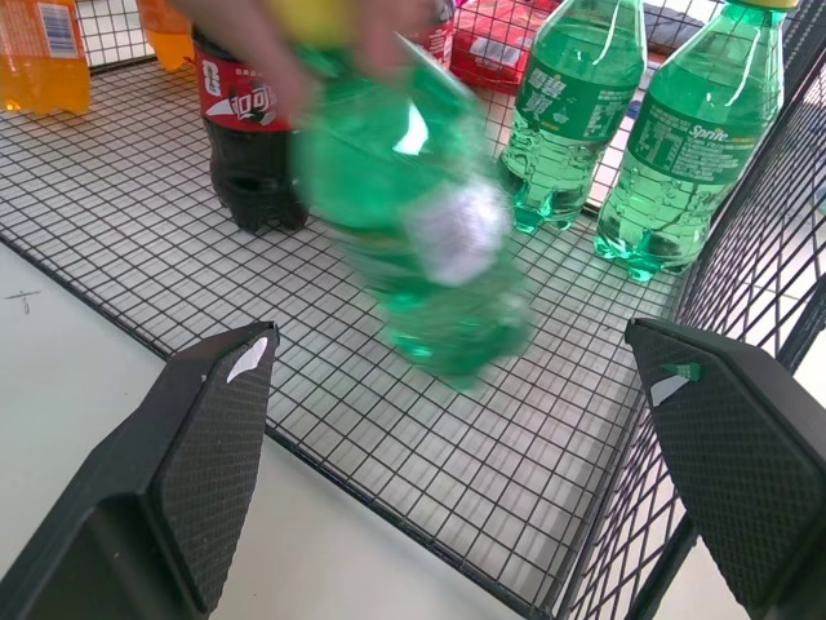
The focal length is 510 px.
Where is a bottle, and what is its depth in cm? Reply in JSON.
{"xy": [586, 65], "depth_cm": 25.6}
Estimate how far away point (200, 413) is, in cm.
6.4
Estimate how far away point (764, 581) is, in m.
0.06
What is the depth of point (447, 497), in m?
0.20
